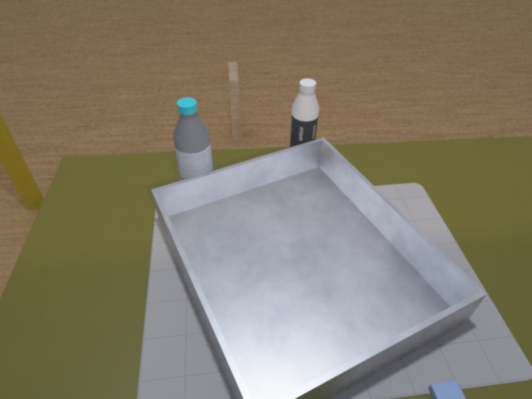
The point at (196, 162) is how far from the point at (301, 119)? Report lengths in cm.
22.5
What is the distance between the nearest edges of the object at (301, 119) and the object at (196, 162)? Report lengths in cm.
18.1
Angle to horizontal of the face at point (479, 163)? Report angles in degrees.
0
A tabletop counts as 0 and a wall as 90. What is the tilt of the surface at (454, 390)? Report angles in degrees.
0
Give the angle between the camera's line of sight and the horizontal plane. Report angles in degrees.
44
